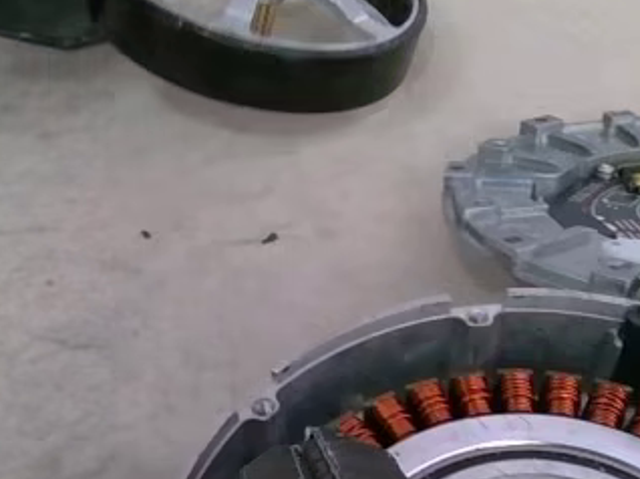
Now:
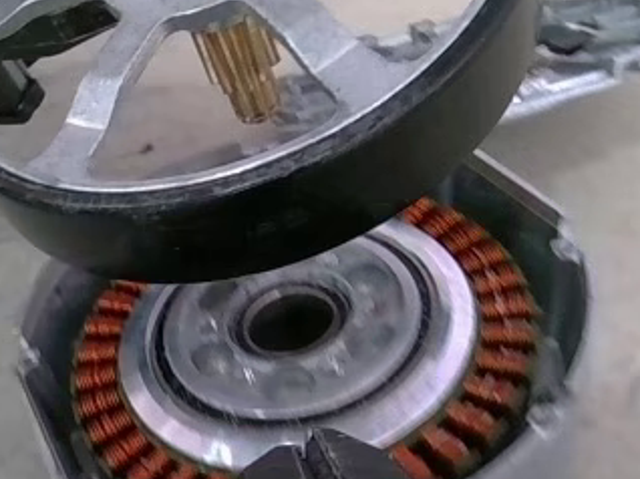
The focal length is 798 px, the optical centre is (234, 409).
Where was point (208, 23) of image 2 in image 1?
moved
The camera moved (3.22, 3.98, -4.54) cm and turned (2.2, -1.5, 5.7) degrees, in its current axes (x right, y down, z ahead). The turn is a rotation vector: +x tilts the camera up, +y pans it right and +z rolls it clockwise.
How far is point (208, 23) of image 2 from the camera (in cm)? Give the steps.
In image 1: it moved, so can't triangulate
Depth ≈ 10.8 cm
